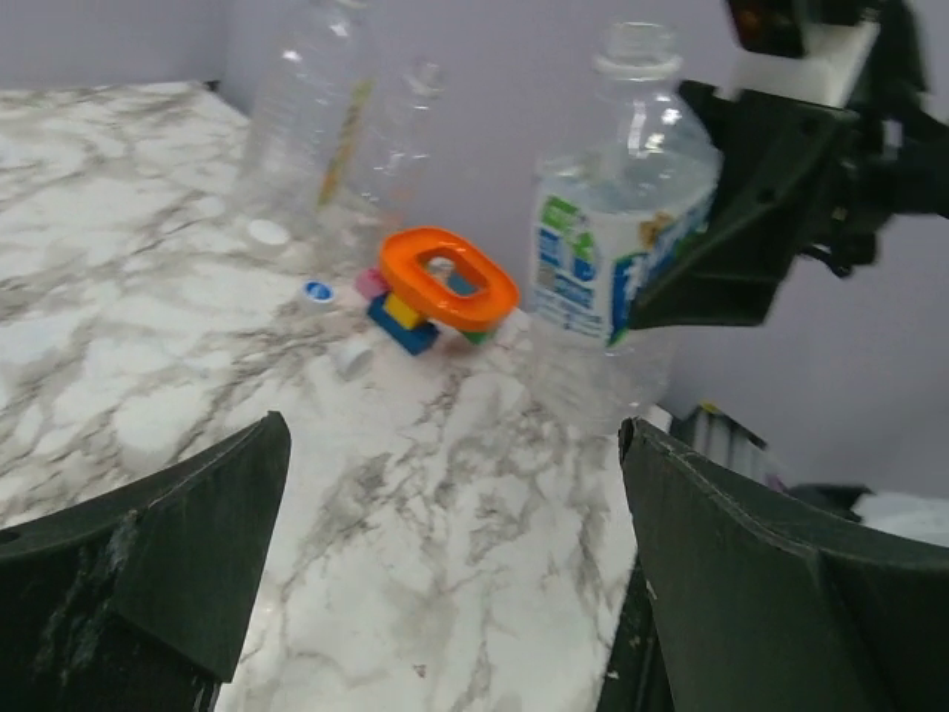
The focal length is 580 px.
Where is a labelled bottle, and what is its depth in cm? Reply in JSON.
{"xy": [390, 159], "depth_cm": 49.7}
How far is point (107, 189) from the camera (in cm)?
50.3
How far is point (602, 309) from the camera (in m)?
0.259
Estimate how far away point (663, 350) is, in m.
0.301
